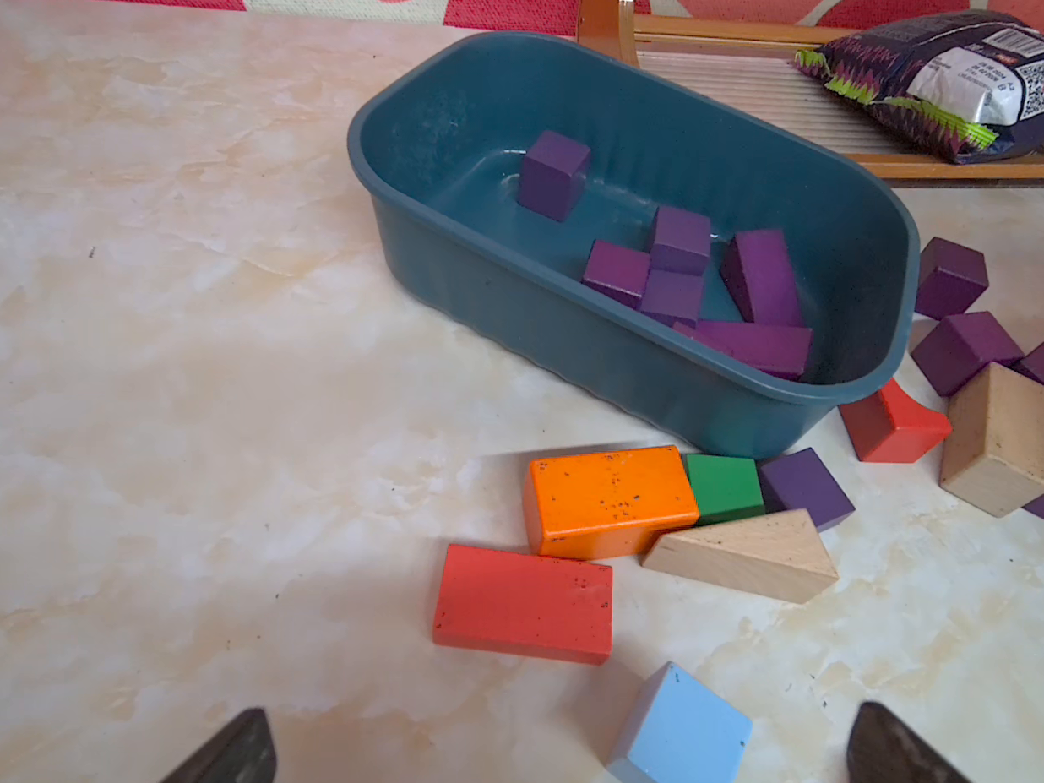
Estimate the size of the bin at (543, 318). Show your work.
True size ≈ 24.1 cm
Edges: (372, 98), (897, 368)
Size in the image = √((897 − 372)² + (368 − 98)²) = 590 px
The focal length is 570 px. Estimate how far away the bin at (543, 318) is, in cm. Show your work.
Distance from the camera = focal length × true size ÷ size in the image = 570 × 24.1 ÷ 590 = 23.3 cm
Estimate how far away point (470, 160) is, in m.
0.330
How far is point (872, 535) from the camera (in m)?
0.243
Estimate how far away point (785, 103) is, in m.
0.444
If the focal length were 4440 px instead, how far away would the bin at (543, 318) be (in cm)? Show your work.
Distance from the camera = focal length × true size ÷ size in the image = 4440 × 24.1 ÷ 590 = 181.4 cm
